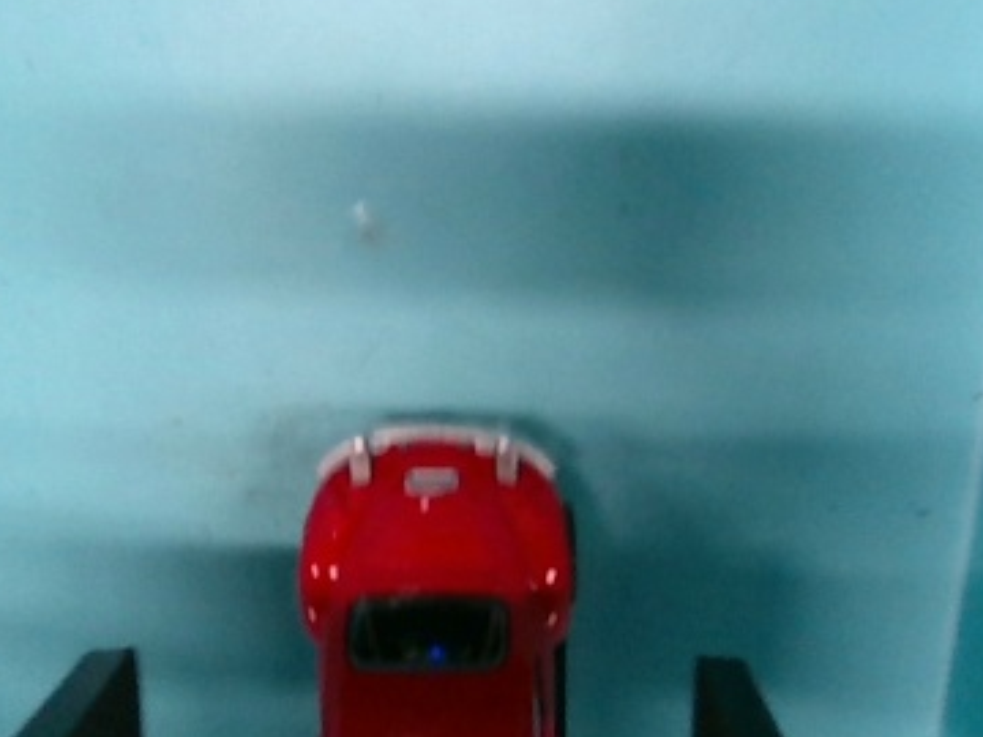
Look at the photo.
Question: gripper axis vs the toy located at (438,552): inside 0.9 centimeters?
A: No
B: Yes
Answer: A

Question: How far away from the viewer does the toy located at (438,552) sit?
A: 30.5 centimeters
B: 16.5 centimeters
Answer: B

